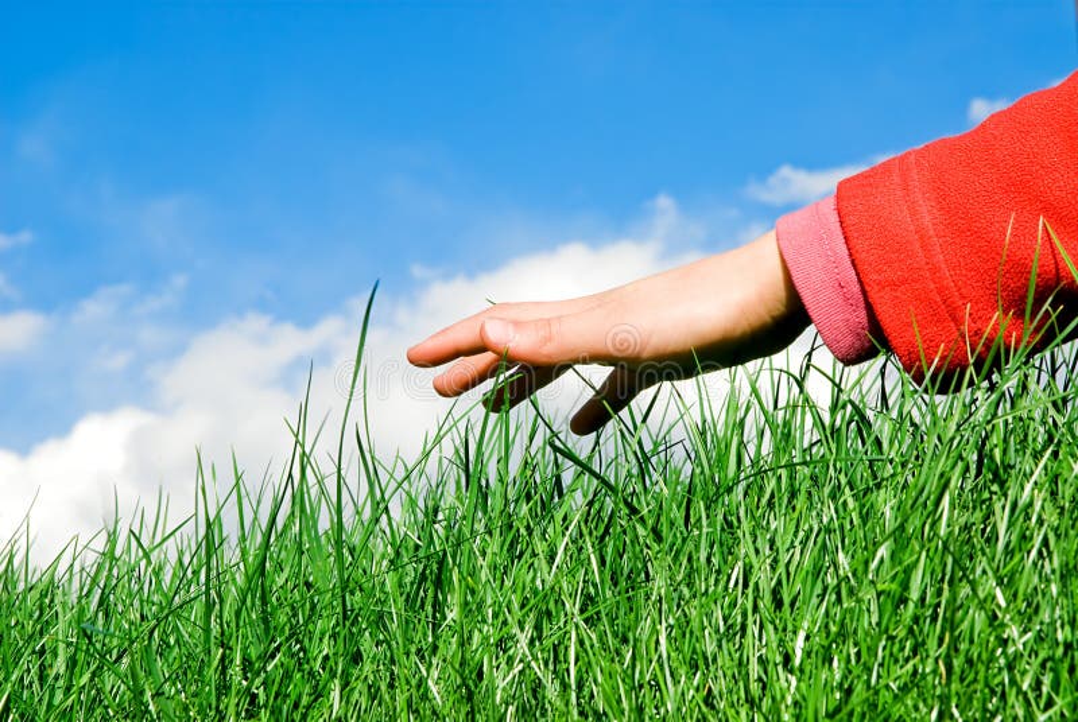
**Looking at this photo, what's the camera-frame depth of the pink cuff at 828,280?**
65.7 centimetres

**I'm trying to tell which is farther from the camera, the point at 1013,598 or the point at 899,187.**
The point at 899,187

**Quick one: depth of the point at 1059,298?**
63.6 centimetres

